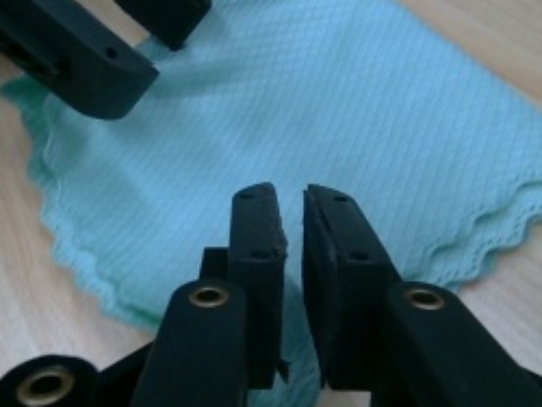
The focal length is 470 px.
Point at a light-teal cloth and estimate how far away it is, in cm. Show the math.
Location: (317, 92)
Edges: (95, 293), (435, 34)
Apparent size = sqrt((435 - 95)**2 + (293 - 34)**2) = 427 px
Actual size ~ 12.9 cm
Distance from the camera = focal length * actual size / apparent size = 470 * 12.9 / 427 = 14.2 cm
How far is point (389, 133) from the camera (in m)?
0.141
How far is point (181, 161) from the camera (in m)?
0.137
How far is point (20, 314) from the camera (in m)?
0.123
